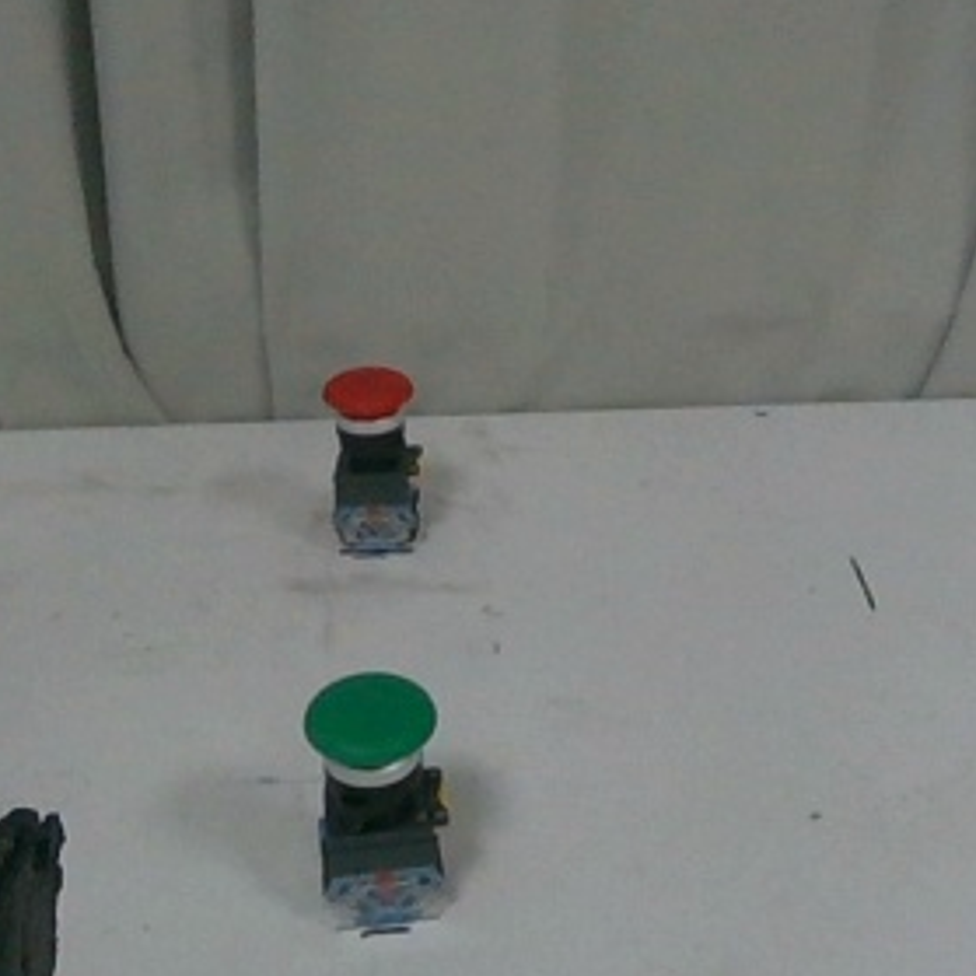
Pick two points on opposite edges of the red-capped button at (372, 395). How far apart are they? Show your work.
Real span ≈ 3.7 cm
Edge pixels: (323, 395), (411, 395)
Span in the image = 411 - 323 = 88 px
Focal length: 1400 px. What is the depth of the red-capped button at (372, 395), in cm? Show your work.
Depth = focal length * real span / span in the image = 1400 * 3.7 / 88 = 58.9 cm
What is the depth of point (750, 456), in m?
0.68
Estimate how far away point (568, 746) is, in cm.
50.6
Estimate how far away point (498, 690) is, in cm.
53.5
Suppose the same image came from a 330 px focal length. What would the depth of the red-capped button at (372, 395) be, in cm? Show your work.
Depth = focal length * real span / span in the image = 330 * 3.7 / 88 = 13.9 cm
